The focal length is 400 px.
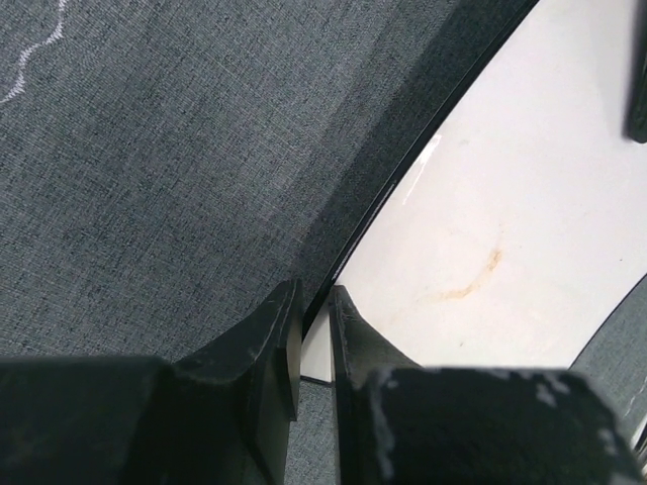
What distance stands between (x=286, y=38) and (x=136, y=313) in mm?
118

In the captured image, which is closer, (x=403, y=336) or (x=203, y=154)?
(x=203, y=154)

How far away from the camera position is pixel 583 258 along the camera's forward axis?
9.88 inches

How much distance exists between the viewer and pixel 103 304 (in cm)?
14.2

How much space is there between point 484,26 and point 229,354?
183 millimetres

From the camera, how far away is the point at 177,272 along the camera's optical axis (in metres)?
0.150

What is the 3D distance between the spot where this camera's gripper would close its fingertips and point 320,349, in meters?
0.042

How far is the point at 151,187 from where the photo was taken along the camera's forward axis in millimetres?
140

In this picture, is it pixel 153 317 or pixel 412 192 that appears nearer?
pixel 153 317

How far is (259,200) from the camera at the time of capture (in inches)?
6.26

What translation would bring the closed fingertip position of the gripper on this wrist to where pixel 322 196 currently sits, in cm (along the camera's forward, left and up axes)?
(2.0, -0.2, 3.8)

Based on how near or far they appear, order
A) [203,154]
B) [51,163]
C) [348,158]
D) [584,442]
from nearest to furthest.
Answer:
[584,442]
[51,163]
[203,154]
[348,158]

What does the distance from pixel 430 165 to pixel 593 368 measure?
0.234 meters

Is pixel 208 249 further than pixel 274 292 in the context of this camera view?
Yes

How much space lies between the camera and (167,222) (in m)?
0.144

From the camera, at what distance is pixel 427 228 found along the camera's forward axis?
192 millimetres

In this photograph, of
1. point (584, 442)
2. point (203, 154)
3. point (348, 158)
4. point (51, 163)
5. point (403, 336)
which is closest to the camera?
point (584, 442)

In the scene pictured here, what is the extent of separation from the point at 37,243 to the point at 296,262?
0.093 meters

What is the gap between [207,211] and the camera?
5.91 inches

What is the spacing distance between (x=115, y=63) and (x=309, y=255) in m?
0.099

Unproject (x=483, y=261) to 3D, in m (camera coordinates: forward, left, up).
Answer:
(0.214, -0.085, -0.008)

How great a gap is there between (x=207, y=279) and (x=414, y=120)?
113 millimetres

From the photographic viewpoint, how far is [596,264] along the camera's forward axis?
0.260m

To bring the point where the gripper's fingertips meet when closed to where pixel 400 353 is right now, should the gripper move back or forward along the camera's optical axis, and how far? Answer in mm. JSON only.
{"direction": "back", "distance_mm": 69}

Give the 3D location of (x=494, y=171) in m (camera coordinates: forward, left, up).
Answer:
(0.196, -0.083, 0.037)

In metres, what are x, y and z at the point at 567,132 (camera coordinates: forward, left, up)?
(0.205, -0.125, 0.059)

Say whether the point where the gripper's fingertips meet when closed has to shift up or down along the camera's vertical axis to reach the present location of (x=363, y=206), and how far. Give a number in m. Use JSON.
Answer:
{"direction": "up", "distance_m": 0.034}
